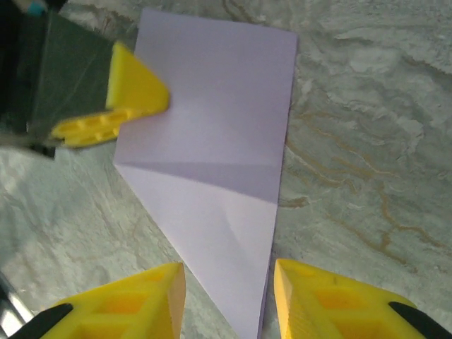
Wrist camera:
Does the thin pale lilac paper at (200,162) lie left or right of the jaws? Left
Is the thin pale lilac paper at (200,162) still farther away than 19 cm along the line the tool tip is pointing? No
